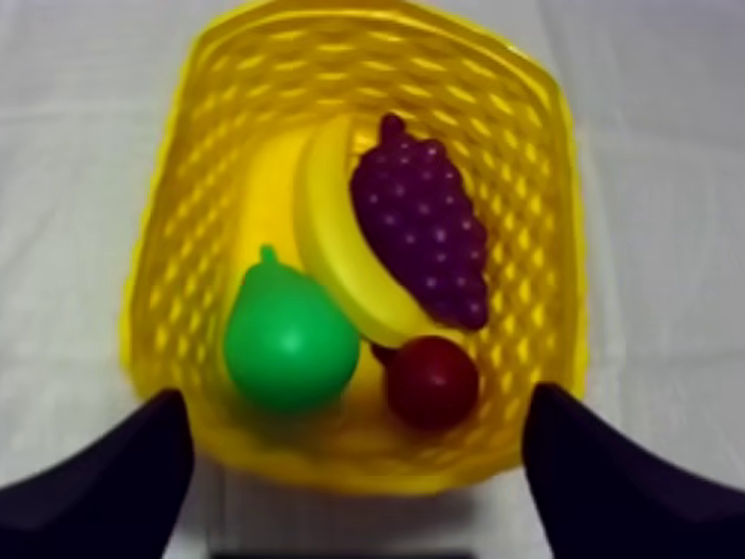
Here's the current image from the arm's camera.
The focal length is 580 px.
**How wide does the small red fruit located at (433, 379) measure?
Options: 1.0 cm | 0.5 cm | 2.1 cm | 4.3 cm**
4.3 cm

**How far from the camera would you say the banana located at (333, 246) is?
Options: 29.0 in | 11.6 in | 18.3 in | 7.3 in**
11.6 in

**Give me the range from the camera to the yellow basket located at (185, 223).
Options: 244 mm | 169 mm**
244 mm

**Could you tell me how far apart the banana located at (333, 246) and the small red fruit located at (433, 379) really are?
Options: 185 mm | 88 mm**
88 mm

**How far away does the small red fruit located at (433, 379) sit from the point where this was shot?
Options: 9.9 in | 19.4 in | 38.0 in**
9.9 in

